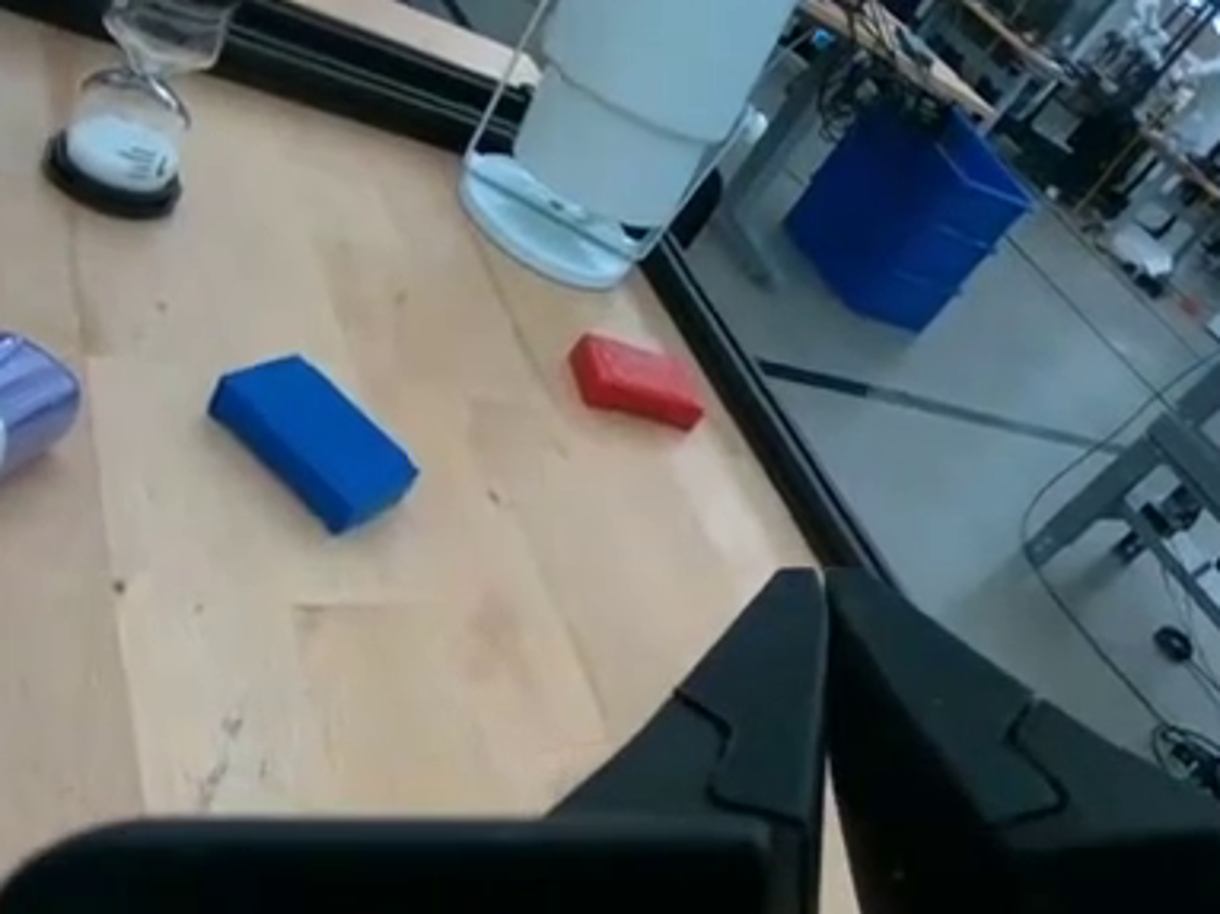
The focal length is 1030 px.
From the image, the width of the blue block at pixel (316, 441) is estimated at 0.04m.
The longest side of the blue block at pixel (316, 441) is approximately 0.07m.
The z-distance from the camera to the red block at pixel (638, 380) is 0.48m.
